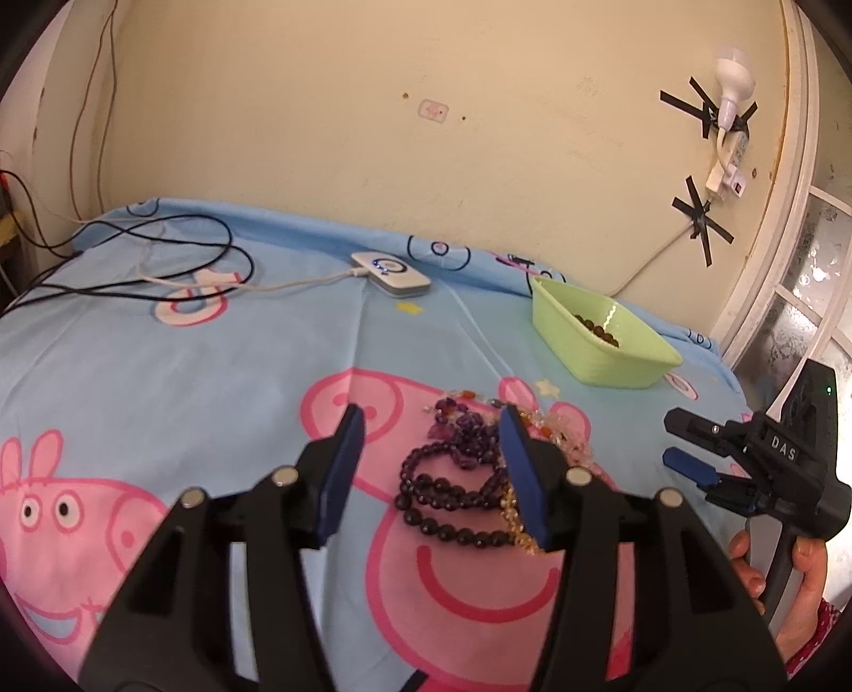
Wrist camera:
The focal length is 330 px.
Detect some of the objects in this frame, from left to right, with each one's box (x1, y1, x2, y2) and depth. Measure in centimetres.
white electronic device: [351, 252, 431, 298]; 35.8 cm
dark purple bead bracelet: [394, 398, 510, 549]; 20.1 cm
light green plastic basket: [531, 277, 683, 389]; 27.4 cm

